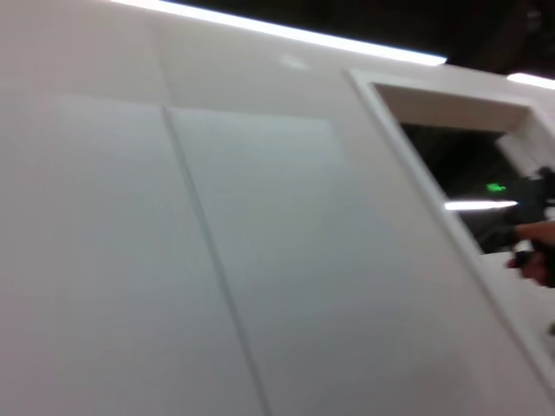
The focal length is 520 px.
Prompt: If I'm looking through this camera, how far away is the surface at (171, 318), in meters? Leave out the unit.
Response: 0.73

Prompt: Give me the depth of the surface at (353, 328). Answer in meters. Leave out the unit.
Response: 0.87

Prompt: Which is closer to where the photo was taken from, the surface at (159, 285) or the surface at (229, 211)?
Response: surface at (159, 285)

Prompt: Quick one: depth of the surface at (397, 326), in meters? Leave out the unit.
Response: 0.92

